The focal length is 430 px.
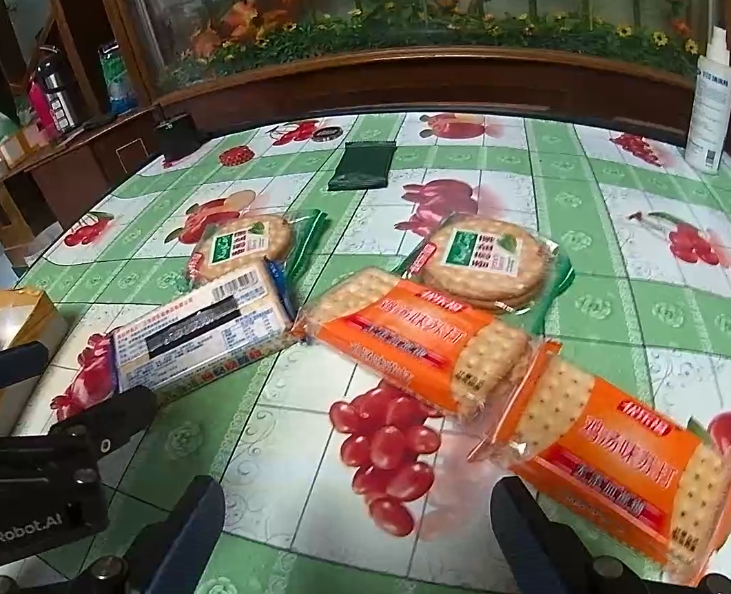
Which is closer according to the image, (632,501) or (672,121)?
(632,501)

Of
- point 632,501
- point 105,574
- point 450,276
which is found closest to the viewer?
point 105,574

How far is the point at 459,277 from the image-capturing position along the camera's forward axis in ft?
0.754

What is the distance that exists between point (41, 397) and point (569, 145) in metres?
0.523

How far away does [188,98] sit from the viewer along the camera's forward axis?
1157 mm

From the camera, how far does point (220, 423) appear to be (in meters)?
0.199

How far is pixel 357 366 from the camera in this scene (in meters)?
0.212

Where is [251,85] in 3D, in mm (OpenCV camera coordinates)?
(-323, -632, 1109)

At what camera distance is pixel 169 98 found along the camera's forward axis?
1.162m

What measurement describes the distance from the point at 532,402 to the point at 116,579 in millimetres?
156

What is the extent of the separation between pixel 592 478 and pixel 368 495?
0.090m

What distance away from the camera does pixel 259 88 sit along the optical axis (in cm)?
111.2

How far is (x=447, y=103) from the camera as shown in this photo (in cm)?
105.0

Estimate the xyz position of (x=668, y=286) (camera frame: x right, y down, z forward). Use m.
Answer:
(0.196, -0.016, 0.226)

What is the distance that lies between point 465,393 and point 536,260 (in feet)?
0.357

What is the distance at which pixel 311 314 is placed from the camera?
0.211 meters

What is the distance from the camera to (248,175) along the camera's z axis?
1.410ft

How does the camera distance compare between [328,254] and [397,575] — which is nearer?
[397,575]

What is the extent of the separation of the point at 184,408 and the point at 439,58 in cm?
106.3

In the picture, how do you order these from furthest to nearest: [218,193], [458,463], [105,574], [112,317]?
[218,193]
[112,317]
[458,463]
[105,574]

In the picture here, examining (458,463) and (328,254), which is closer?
(458,463)

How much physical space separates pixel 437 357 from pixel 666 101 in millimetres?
1176

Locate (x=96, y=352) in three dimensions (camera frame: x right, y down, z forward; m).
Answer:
(-0.194, 0.033, 0.259)
